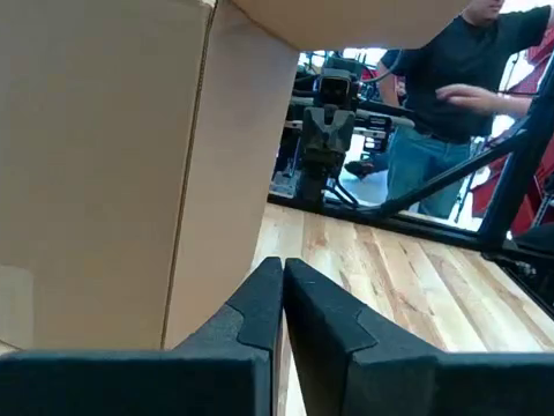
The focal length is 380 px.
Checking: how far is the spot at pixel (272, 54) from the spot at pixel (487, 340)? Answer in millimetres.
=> 401
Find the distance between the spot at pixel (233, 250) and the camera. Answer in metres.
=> 0.314
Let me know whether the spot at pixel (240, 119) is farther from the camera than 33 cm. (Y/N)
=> N
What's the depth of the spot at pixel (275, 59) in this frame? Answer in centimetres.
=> 26.1
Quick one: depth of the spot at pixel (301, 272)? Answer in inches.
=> 3.7
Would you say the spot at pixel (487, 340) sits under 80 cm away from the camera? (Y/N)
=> Y
